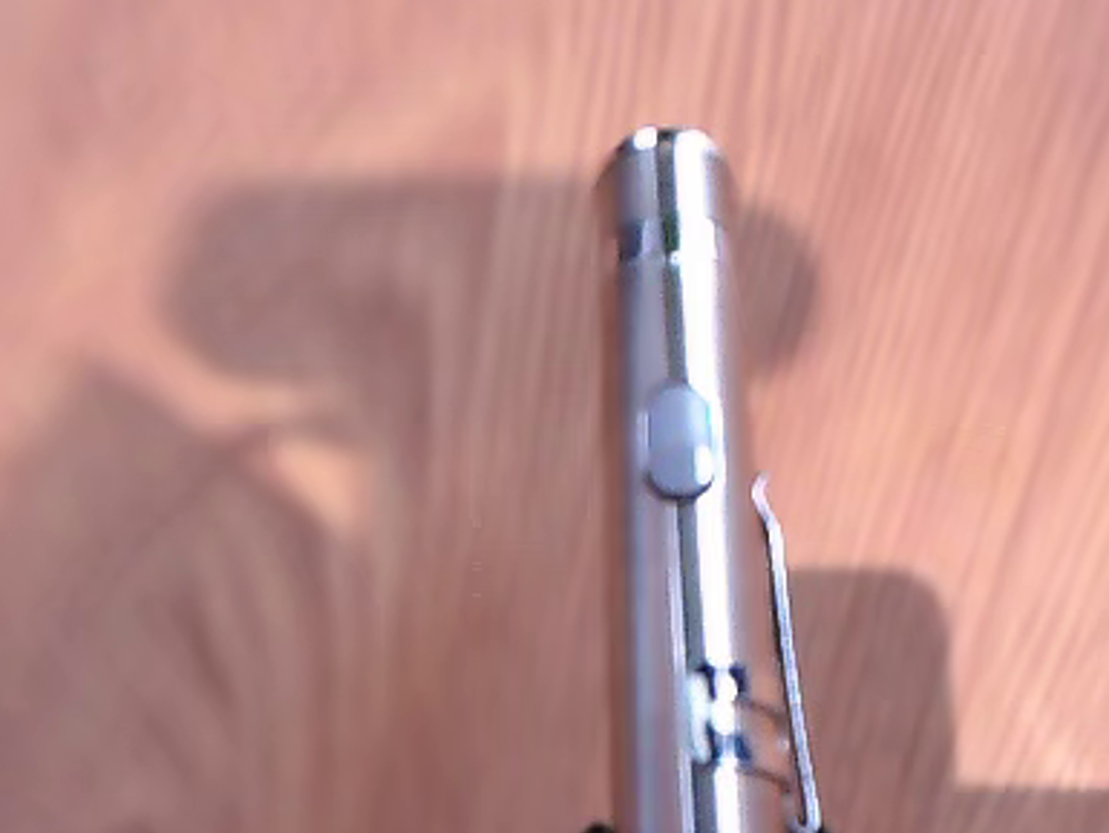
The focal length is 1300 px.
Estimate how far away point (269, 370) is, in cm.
19.7
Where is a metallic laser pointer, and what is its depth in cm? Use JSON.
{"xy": [715, 785], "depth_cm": 11.3}
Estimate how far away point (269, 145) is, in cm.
19.9
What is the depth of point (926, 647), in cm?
18.3
